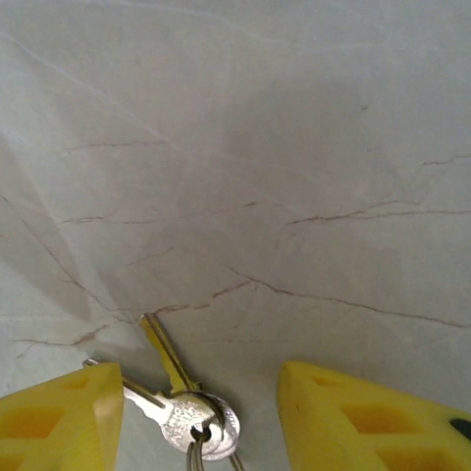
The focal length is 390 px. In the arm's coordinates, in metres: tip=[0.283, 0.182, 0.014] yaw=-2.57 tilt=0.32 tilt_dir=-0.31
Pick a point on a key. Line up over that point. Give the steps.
Key: pixel (179, 405)
Where the gripper would land: (203, 372)
Error right in the picture: about -0.005 m
Error up in the picture: about -0.008 m
Picture right, in the arm's axes = (cos(yaw), sin(yaw)) = (cos(-2.57), sin(-2.57)) = (-0.841, -0.541)
Picture up, in the arm's axes = (-sin(yaw), cos(yaw)) = (0.541, -0.841)
Move = error right * picture right + error up * picture up = -0.005 * (-0.841, -0.541) + (-0.008) * (0.541, -0.841) = (0.000, 0.009) m
Goal = tip + move = (0.283, 0.182) + (0.000, 0.009) = (0.283, 0.191) m
Length of the move = sqrt(0.000^2 + 0.009^2) = 0.009 m
Lined up to begin with (within 0.02 m)? 0.009 < 0.02, so yes
